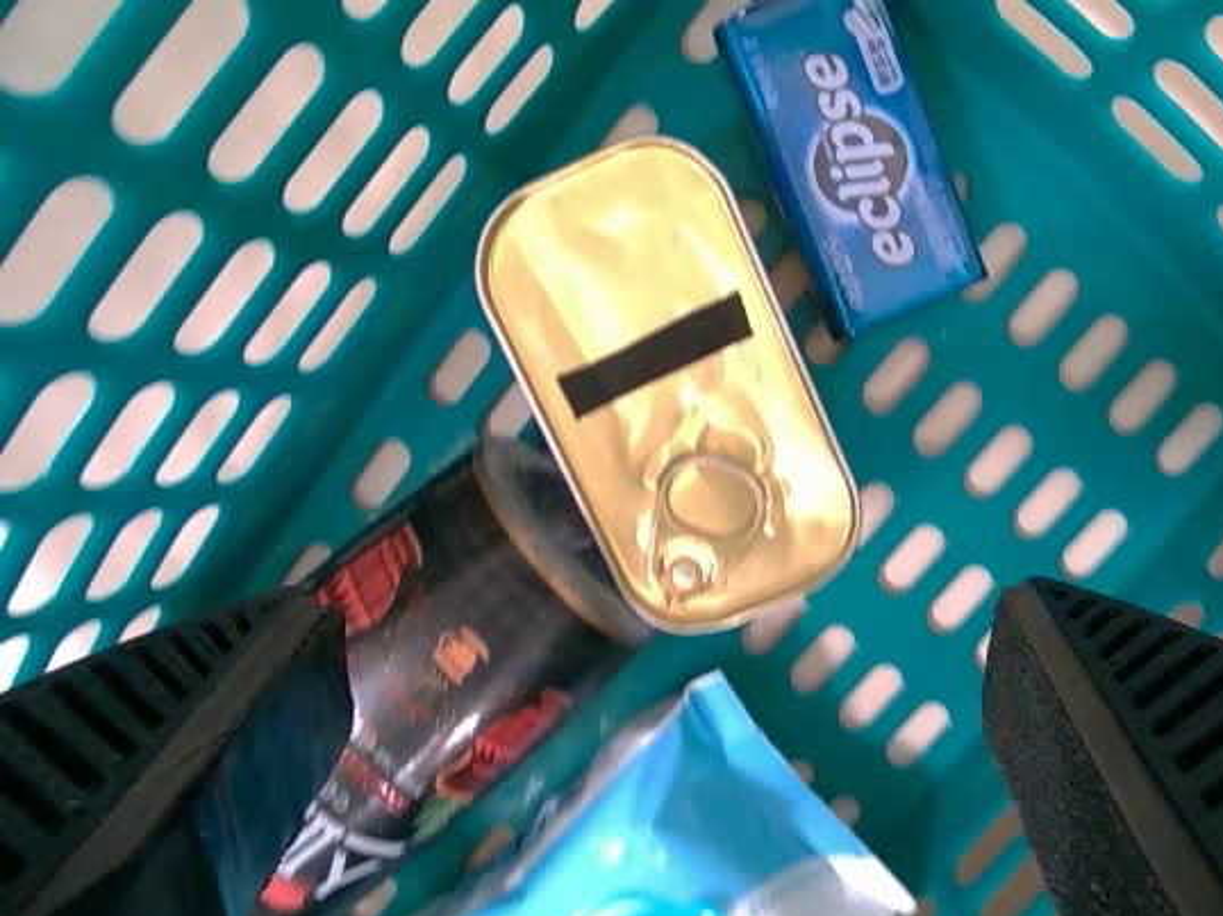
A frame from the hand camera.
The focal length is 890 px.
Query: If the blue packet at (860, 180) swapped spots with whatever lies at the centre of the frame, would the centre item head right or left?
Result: Right
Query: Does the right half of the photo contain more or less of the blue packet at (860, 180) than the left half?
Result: More
